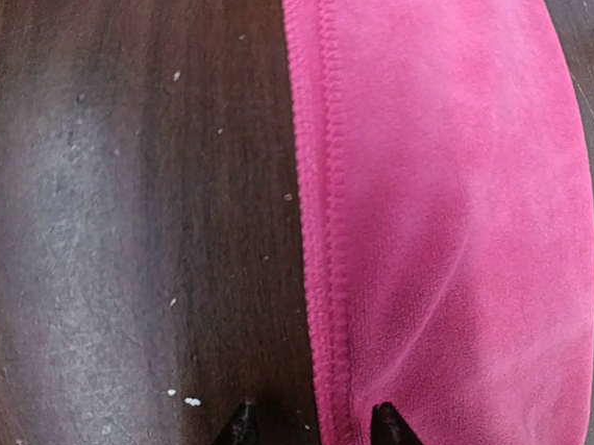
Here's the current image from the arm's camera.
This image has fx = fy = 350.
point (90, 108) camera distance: 94mm.
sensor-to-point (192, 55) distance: 103mm.
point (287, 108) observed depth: 109mm.
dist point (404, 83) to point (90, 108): 106mm.
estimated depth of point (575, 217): 136mm.
